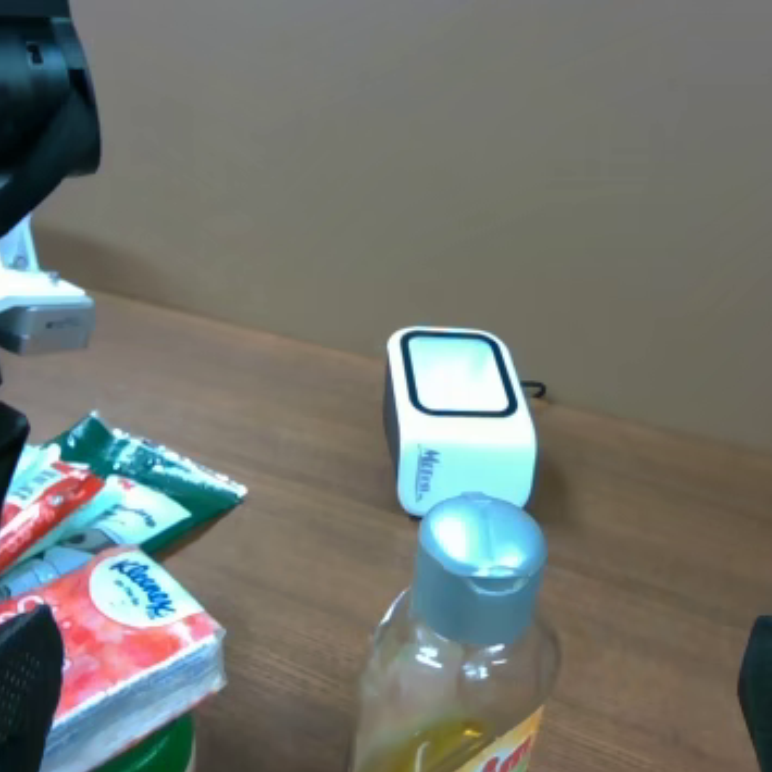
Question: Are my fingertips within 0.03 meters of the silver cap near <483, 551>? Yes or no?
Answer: no

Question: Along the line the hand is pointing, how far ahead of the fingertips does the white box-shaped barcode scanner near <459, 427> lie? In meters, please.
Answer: roughly 0.324 meters

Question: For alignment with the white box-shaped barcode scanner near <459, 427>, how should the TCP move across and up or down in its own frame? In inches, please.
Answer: right by 1.4 inches, down by 5.3 inches

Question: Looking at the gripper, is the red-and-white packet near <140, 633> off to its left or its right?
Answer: left

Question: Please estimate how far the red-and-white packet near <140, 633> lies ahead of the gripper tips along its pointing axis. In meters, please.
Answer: roughly 0.079 meters

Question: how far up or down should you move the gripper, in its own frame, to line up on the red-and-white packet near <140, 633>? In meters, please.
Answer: down by 0.073 meters

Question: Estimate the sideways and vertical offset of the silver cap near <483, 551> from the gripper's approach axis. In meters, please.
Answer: right by 0.019 meters, down by 0.033 meters

